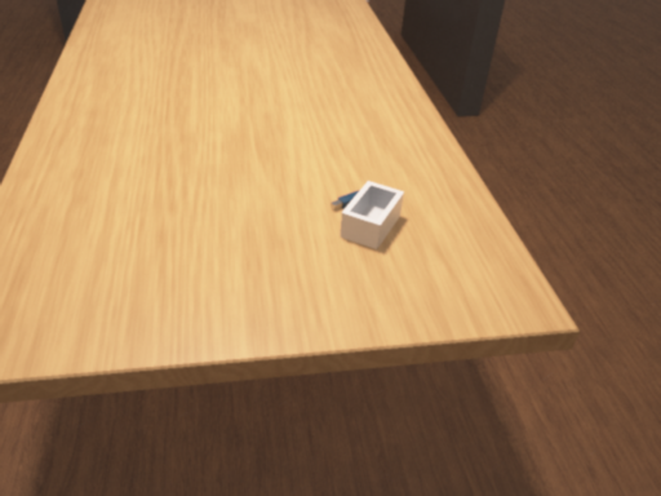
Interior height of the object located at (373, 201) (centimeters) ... 2.8 cm
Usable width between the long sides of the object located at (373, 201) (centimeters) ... 3.3 cm
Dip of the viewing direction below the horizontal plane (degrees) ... 39°
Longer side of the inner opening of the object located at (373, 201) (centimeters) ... 6.1 cm
